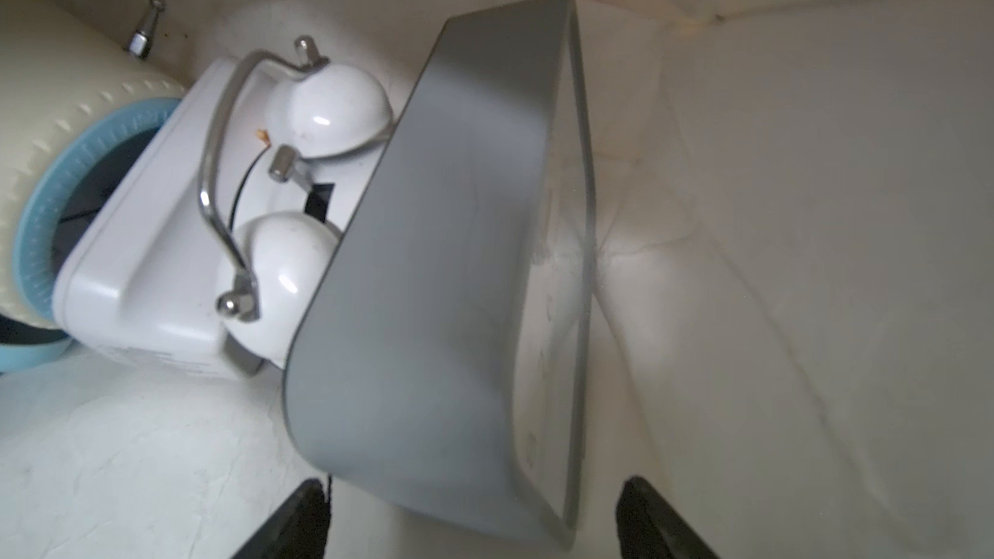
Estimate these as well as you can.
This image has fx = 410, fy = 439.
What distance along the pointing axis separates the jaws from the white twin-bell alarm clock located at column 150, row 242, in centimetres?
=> Around 2.7 centimetres to go.
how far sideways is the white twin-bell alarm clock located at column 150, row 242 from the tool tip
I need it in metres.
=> Close to 0.078 metres left.
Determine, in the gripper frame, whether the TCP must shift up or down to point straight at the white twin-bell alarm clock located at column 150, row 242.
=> Go up.
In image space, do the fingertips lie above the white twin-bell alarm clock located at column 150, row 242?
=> No.
